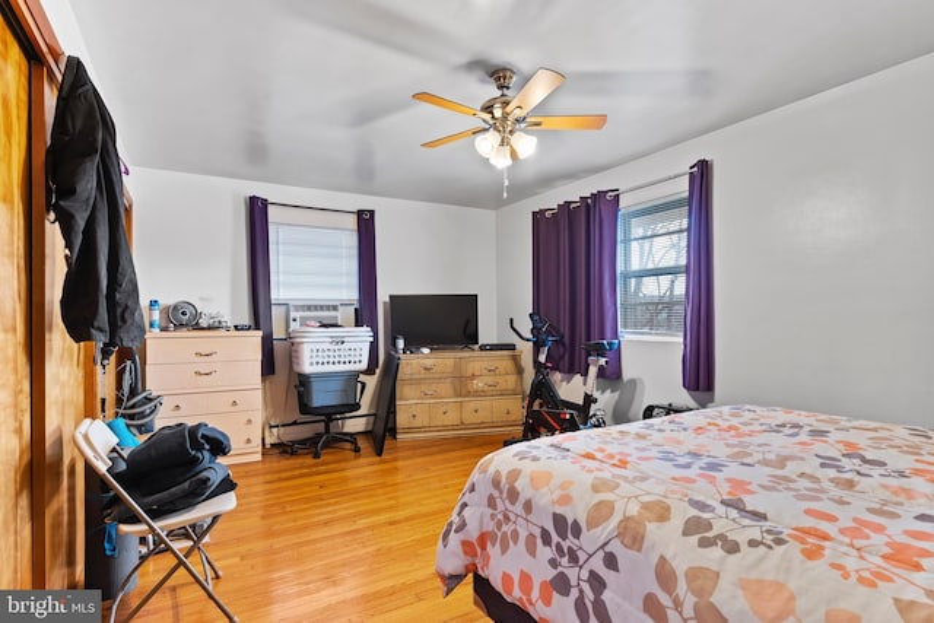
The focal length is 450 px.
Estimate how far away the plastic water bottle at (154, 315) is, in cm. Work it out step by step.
Opposite edges: (154, 299), (154, 332)
Real size ~ 26.1 cm
Size in pixels = 332 - 299 = 33 px
Distance from the camera = focal length * real size / size in pixels = 450 * 26.1 / 33 = 355.9 cm
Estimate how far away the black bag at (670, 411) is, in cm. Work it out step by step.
Opposite edges: (641, 417), (693, 407)
Real size ~ 37.5 cm
Size in pixels = sqrt((693 - 641)**2 + (417 - 407)**2) = 53 px
Distance from the camera = focal length * real size / size in pixels = 450 * 37.5 / 53 = 318.4 cm
